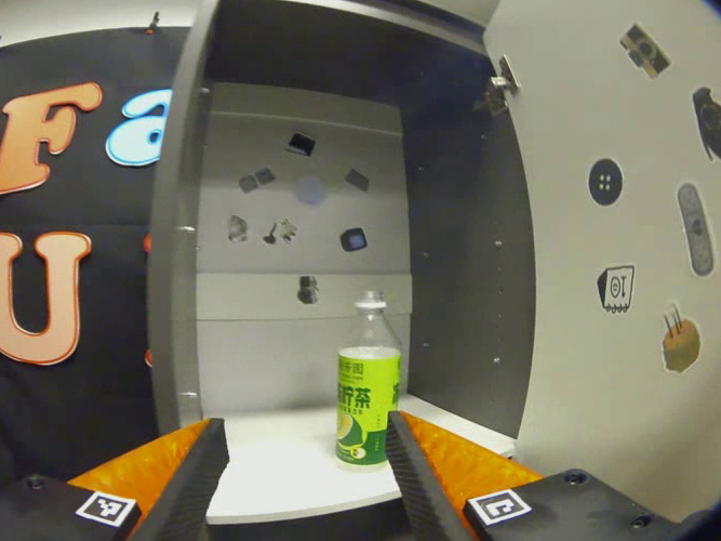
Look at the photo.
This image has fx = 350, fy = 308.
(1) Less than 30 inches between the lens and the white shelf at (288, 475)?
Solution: yes
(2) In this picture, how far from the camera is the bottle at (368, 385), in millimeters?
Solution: 310 millimeters.
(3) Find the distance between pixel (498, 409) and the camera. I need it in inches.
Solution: I'd say 15.4 inches.
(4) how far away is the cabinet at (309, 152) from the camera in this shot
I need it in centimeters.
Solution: The camera is 56.0 centimeters from the cabinet at (309, 152).
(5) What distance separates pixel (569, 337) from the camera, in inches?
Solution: Close to 11.8 inches.
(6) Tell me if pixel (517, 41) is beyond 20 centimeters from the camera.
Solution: yes
